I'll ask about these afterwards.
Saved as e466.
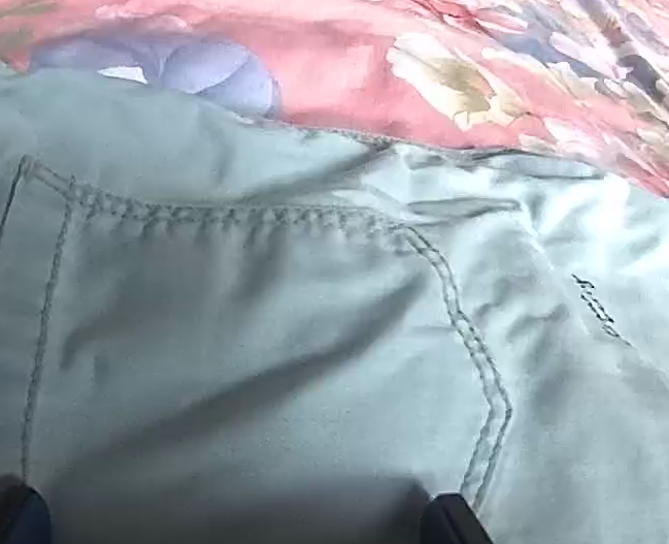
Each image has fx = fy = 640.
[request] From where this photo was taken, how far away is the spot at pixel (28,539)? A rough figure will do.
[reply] 8 cm
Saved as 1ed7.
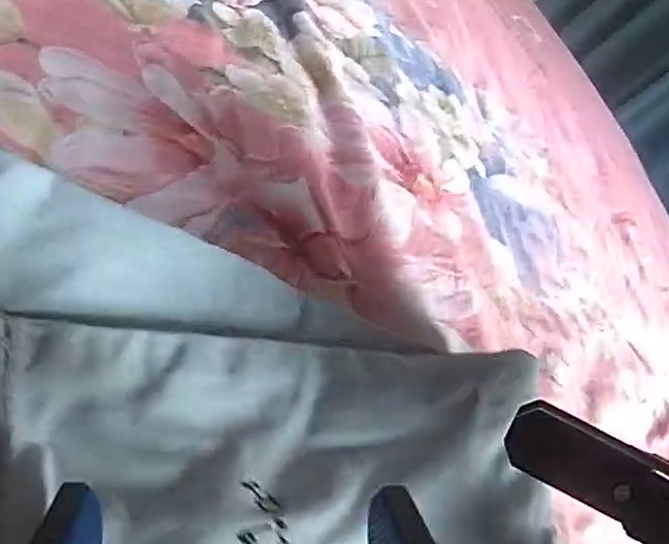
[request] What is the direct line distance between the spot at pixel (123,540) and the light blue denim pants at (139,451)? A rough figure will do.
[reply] 2 cm
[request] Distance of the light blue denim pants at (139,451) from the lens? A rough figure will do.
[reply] 13 cm
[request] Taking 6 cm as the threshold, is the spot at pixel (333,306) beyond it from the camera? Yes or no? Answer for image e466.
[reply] yes
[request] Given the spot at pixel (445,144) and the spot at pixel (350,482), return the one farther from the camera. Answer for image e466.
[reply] the spot at pixel (445,144)
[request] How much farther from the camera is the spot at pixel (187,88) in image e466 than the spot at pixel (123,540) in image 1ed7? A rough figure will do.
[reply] 10 cm
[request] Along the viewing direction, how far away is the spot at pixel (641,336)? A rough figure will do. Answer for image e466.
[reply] 18 cm
